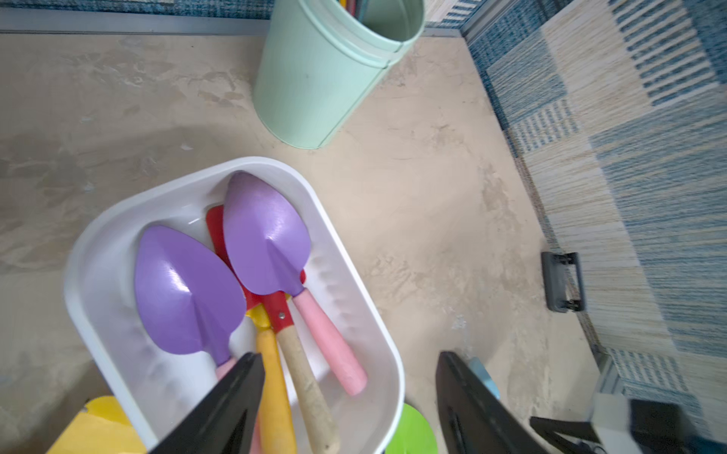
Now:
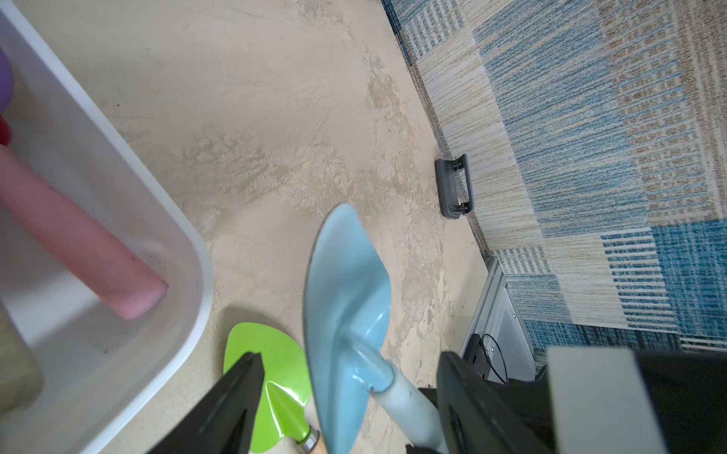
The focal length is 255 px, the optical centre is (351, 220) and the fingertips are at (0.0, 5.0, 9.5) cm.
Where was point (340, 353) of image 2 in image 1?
out of view
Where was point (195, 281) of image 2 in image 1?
[391, 381]
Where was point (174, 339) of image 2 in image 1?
[377, 416]
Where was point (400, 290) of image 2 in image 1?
[506, 385]
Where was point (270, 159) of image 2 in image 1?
[412, 268]
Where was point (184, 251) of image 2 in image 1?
[386, 359]
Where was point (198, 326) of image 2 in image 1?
[396, 416]
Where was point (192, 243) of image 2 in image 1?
[394, 355]
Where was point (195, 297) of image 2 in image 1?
[389, 390]
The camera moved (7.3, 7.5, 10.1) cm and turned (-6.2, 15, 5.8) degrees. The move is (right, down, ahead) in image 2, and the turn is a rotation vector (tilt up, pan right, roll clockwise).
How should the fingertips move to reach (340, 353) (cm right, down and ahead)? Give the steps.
Match in image 1: out of view, so can't triangulate
Estimated depth ≈ 10.8 cm
Right of the camera ≈ -0.5 cm
Down from the camera ≈ 5.3 cm
From the fingertips = (right, down, depth) - fingertips = (-0.5, 5.3, 10.8) - (0.0, 5.0, 9.5) = (-0.5, 0.3, 1.3) cm
If I closed now, would that point be between the fingertips? maybe
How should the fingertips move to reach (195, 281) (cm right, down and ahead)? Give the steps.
Match in image 1: (391, 381)
Lens distortion: small
Corrected for the turn = (391, 381) rotated by (6.2, -15, -5.8) degrees = (337, 342)
Parallax in x = 337 - 195 = 142 px
Pixels from centre = 337 - 351 = -14 px
Depth = (focal length × move right - pixels from centre × move ahead) / parallax = (255 × 7.3 - (-14) × 10.1) / 142 = (1861.5 - (-141.4)) / 142 = 2002.9 / 142 = 14.1 cm
Right of the camera ≈ -8.6 cm
Down from the camera ≈ 3.2 cm
From the fingertips = (right, down, depth) - fingertips = (-8.6, 3.2, 14.1) - (0.0, 5.0, 9.5) = (-8.6, -1.8, 4.6) cm
If I closed now, would that point be between the fingertips? no
